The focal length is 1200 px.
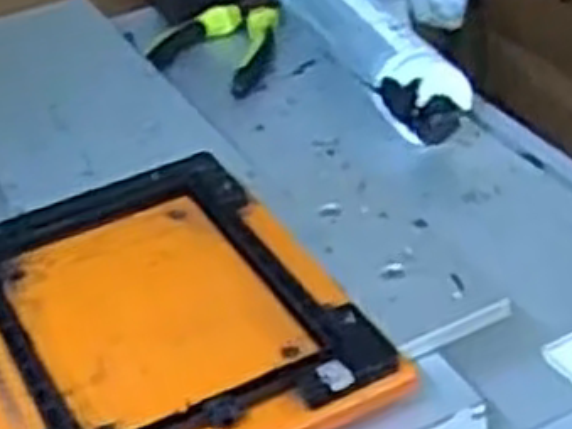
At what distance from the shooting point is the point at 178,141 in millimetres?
689

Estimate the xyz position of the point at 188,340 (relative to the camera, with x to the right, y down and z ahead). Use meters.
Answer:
(-0.041, 0.052, 0.504)

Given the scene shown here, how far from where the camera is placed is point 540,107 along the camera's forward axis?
2.072 metres

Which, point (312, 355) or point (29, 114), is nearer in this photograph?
point (312, 355)

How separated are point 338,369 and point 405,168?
0.259 m

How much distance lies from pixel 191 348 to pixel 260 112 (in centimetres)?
28.5

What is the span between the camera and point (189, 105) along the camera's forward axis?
2.394 feet

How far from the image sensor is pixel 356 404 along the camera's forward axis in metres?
0.461

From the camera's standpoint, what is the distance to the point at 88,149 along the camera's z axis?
67.3cm

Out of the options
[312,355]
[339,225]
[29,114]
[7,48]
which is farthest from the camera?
[7,48]

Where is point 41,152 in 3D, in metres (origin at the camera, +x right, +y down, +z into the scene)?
(-0.137, -0.035, 0.681)

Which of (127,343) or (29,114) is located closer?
(127,343)

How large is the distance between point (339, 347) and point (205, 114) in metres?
0.293

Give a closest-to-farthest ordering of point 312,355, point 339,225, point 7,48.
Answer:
point 312,355 → point 339,225 → point 7,48

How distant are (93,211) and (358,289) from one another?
0.463ft

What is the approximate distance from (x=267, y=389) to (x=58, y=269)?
0.458 feet

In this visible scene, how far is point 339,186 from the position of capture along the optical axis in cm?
59.9

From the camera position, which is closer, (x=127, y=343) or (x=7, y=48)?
(x=127, y=343)

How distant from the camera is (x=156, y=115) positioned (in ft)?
2.341

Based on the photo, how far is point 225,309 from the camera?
1.687ft

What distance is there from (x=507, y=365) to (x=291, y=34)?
36.1 centimetres

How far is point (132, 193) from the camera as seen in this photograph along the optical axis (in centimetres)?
59.6

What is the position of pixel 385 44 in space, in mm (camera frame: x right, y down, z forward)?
(59, -101, 709)
